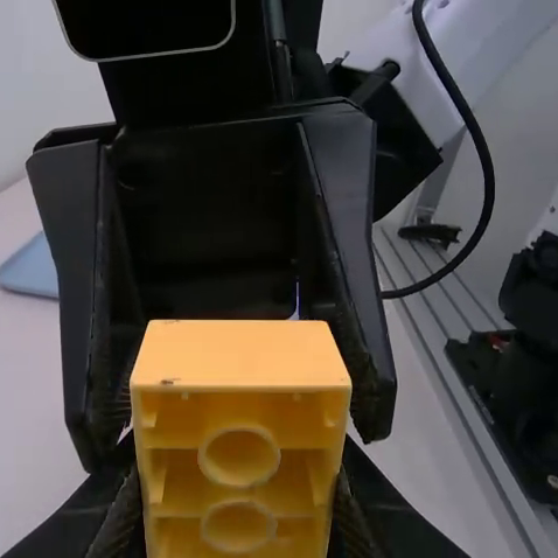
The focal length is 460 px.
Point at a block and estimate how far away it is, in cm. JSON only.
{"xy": [241, 400], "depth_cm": 6.6}
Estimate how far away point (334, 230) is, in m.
0.098
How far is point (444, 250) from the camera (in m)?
0.815
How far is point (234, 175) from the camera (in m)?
0.132
